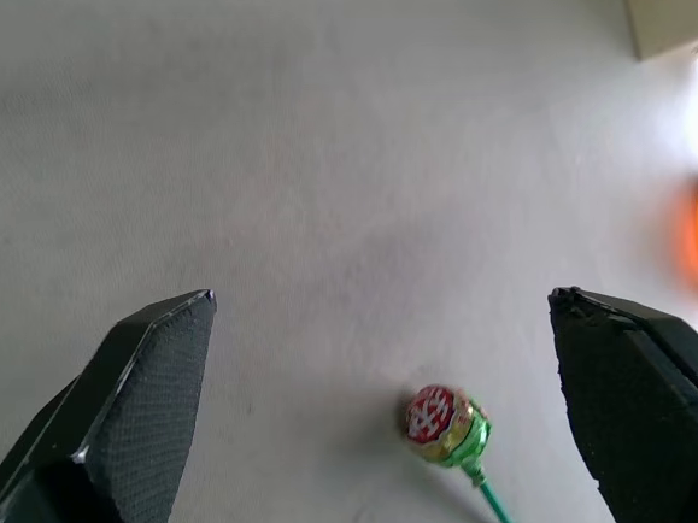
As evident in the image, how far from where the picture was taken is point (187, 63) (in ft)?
0.423

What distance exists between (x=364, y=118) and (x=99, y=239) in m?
0.094

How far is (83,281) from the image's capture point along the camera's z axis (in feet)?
0.348

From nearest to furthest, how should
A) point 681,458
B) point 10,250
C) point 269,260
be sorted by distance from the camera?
point 681,458
point 10,250
point 269,260

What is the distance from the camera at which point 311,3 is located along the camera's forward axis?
0.515 ft

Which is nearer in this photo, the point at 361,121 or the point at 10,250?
the point at 10,250

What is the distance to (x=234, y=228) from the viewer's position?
0.130 metres

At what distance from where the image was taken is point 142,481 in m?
0.066

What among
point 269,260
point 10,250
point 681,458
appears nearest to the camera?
point 681,458

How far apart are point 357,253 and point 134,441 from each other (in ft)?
0.326

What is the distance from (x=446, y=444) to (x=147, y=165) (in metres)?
0.114

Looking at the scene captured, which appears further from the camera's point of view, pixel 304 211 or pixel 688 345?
pixel 304 211

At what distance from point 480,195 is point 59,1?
0.490ft

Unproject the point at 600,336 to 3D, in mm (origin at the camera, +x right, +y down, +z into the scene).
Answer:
(43, 13, 81)

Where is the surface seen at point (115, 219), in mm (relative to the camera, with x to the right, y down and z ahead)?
(-56, -10, 112)

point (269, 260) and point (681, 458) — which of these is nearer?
point (681, 458)

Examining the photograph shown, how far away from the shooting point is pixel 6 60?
0.104 m

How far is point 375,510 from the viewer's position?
0.145 meters

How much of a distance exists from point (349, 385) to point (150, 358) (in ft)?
0.277

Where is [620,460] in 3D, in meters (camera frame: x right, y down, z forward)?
(0.043, 0.031, 0.075)

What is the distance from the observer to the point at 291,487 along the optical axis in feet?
0.418

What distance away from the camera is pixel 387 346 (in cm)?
15.7

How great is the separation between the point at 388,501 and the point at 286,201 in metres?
0.099
